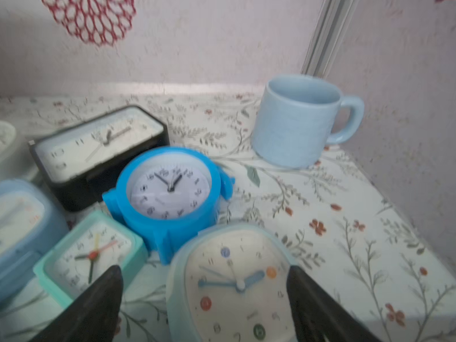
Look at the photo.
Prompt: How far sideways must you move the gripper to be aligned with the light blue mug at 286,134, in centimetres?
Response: 9.8 centimetres right

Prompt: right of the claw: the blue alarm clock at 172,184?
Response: no

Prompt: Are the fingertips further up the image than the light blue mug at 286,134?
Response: no

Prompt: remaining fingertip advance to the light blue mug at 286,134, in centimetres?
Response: about 16.8 centimetres

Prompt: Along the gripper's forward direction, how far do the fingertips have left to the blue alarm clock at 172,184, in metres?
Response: about 0.117 metres

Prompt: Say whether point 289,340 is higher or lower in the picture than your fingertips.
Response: lower

